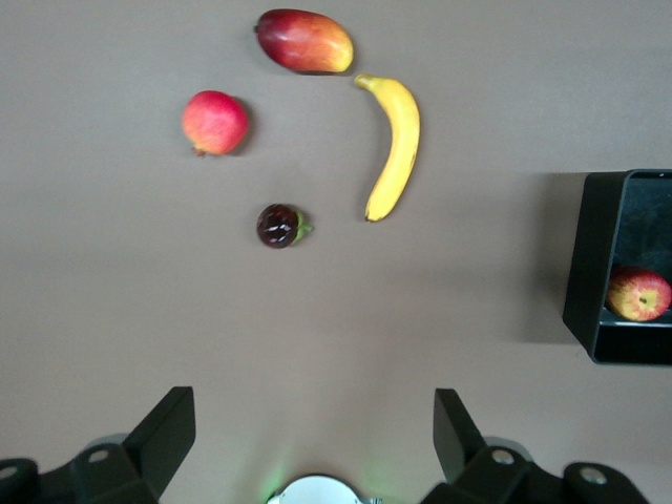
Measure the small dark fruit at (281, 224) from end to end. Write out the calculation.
Real size ≈ 6.5 cm
Endpoints: (260, 239), (300, 211)
Size in the image = √((300 − 260)² + (239 − 211)²) = 49 px
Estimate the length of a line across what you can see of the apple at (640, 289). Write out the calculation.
Real size ≈ 6.8 cm
Endpoints: (634, 321), (644, 269)
Size in the image = √((644 − 634)² + (321 − 269)²) = 53 px
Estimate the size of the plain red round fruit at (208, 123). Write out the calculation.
Real size ≈ 8.0 cm
Endpoints: (182, 123), (247, 123)
Size in the image = 247 − 182 = 65 px
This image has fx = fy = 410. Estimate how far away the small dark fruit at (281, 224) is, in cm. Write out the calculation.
Distance from the camera = focal length × real size ÷ size in the image = 410 × 6.5 ÷ 49 = 54.4 cm
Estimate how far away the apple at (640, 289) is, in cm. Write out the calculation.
Distance from the camera = focal length × real size ÷ size in the image = 410 × 6.8 ÷ 53 = 52.6 cm
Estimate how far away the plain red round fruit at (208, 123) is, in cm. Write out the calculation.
Distance from the camera = focal length × real size ÷ size in the image = 410 × 8.0 ÷ 65 = 50.5 cm
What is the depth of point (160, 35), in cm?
54.1
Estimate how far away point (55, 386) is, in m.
0.70
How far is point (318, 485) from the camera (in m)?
0.69
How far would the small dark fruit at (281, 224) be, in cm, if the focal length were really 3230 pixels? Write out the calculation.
Distance from the camera = focal length × real size ÷ size in the image = 3230 × 6.5 ÷ 49 = 428.5 cm
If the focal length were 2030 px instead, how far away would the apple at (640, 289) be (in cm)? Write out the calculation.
Distance from the camera = focal length × real size ÷ size in the image = 2030 × 6.8 ÷ 53 = 260.5 cm
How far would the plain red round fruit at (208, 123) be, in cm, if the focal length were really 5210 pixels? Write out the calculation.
Distance from the camera = focal length × real size ÷ size in the image = 5210 × 8.0 ÷ 65 = 641.2 cm
